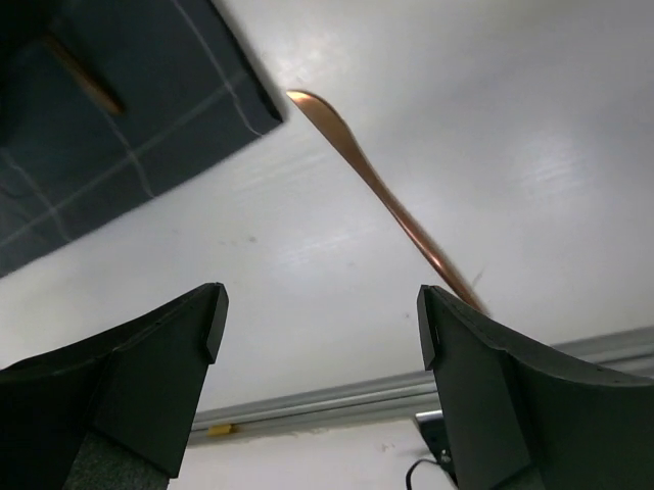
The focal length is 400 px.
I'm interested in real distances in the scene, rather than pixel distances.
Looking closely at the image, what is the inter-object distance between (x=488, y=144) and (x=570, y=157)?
0.154 ft

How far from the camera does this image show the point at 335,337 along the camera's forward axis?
34.0cm

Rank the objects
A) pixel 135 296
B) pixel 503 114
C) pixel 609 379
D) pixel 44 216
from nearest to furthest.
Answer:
1. pixel 609 379
2. pixel 503 114
3. pixel 44 216
4. pixel 135 296

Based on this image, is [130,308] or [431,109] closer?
[431,109]

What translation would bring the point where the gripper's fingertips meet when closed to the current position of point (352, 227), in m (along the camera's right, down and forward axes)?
(0.017, -0.030, 0.132)

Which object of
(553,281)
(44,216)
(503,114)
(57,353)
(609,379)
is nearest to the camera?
(609,379)

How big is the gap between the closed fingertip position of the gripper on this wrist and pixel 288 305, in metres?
0.189

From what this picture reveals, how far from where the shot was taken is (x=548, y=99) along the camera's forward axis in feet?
0.712

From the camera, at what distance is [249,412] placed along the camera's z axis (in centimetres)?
42.2

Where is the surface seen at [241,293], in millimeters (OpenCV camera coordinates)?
(-79, 43, 335)

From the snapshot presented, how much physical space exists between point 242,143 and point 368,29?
0.099 m

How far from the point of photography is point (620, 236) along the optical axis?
24.8 centimetres

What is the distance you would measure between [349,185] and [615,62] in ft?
0.516

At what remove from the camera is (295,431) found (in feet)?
1.353

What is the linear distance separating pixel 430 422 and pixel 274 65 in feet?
1.054

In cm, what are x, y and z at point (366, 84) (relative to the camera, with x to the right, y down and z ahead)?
(1.7, -9.1, 23.1)

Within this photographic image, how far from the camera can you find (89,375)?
0.241 ft

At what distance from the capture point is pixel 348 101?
238 millimetres

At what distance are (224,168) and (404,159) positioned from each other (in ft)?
0.403

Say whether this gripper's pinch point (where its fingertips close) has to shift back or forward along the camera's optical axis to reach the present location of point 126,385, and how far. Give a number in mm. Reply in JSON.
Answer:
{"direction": "back", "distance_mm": 63}

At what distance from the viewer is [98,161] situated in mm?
289

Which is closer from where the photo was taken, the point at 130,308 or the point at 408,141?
the point at 408,141

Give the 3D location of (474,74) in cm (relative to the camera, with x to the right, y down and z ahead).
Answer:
(7.6, -9.2, 21.7)

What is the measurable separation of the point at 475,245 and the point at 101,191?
27.5cm

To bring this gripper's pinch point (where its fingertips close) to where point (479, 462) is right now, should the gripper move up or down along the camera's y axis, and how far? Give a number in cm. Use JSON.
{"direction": "down", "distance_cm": 3.2}

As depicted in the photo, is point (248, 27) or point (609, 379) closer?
point (609, 379)

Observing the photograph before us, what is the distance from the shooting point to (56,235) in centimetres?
32.7
